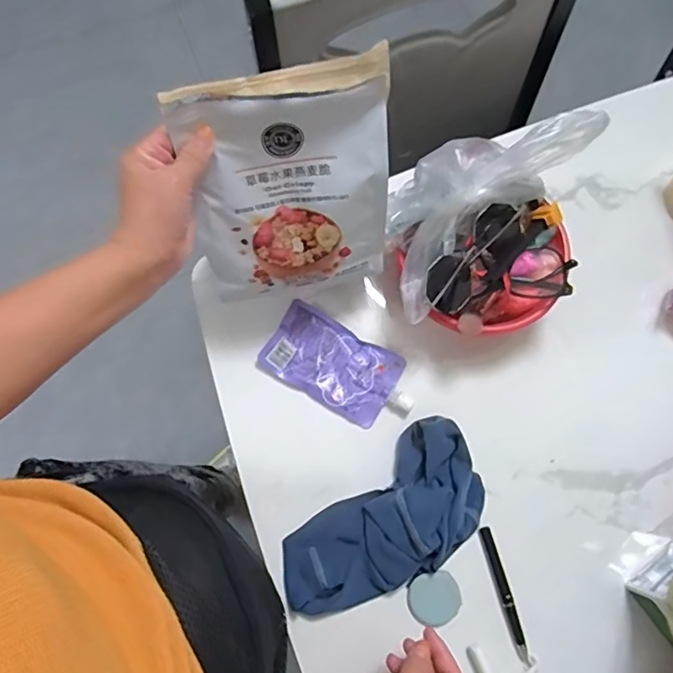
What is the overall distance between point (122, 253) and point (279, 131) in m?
0.153

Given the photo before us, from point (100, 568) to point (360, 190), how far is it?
1.111 feet

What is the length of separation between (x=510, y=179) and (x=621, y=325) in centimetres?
24.4

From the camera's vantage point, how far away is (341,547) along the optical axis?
21.59 inches

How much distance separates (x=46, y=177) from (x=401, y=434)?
4.763 feet

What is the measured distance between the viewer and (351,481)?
0.572 meters

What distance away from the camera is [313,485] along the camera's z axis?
22.54 inches

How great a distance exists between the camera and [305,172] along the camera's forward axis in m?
0.450

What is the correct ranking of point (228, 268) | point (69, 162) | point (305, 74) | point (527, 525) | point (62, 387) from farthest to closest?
point (69, 162)
point (62, 387)
point (527, 525)
point (228, 268)
point (305, 74)

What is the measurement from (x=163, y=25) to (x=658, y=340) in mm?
1668

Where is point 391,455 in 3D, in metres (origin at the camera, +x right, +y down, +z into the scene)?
(0.059, 0.128, 0.577)

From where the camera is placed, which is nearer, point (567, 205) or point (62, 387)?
point (567, 205)

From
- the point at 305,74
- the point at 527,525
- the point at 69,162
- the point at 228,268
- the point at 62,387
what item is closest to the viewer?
the point at 305,74

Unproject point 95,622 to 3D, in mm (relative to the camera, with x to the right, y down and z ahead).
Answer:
(-124, 147, 276)

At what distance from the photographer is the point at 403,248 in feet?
1.826

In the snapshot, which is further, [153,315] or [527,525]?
[153,315]

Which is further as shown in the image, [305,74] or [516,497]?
[516,497]

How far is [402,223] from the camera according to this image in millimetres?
549

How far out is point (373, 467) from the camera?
575 mm

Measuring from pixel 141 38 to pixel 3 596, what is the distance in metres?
1.804

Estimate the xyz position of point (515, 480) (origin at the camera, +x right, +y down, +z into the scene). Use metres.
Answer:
(0.192, 0.155, 0.577)

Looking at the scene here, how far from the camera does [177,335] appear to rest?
1.330 meters

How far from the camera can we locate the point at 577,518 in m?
0.572
